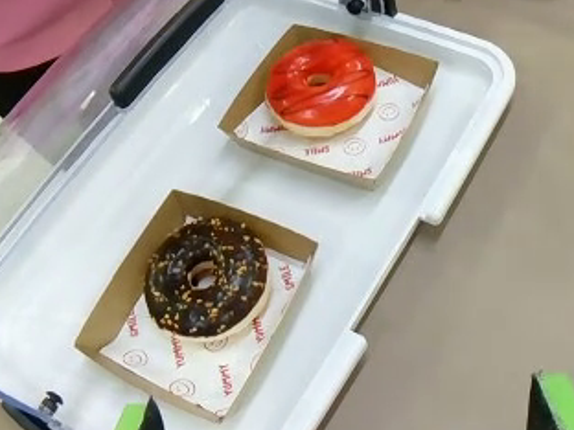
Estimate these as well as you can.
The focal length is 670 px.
<question>The dark donut at (216, 248) width in mm? A rough figure will do.</question>
<answer>roughly 93 mm</answer>
<question>gripper aperture needed for the red-iced donut at (322, 83) in mm? A rough figure will do.</question>
<answer>About 89 mm.</answer>
